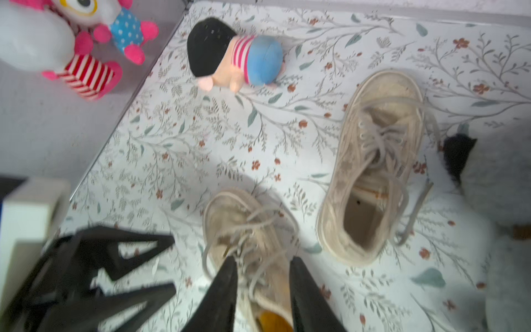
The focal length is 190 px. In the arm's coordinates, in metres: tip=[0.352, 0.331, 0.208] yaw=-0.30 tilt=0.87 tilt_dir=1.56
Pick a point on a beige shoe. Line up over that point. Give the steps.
Beige shoe: at (238, 230)
Spot straight below the gripper: (307, 248)
Error right in the picture ≈ -0.078 m
Error up in the picture ≈ 0.022 m
Picture right, in the arm's axes = (cos(yaw), sin(yaw)) = (cos(-0.30), sin(-0.30)) = (0.955, -0.296)
Picture up, in the arm's axes = (-sin(yaw), cos(yaw)) = (0.296, 0.955)
Move = error right · picture right + error up · picture up = -0.078 · (0.955, -0.296) + 0.022 · (0.296, 0.955) = (-0.068, 0.044) m
Goal = tip + move = (0.352, 0.331) + (-0.068, 0.044) = (0.284, 0.375) m
Distance to move = √((-0.068)² + 0.044²) = 0.081 m
Lined up before the move (within 0.02 m)? 0.081 ≥ 0.02, so no
